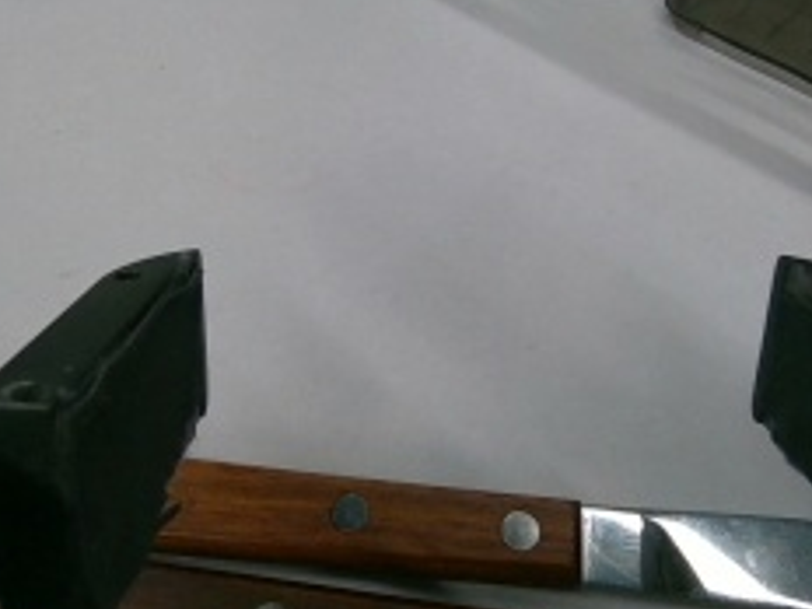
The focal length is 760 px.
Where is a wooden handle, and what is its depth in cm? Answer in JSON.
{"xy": [260, 512], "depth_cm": 12.1}
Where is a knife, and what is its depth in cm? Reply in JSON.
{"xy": [775, 565], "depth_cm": 11.7}
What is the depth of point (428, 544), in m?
0.119
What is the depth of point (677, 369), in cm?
14.2
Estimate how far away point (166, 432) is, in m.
0.081
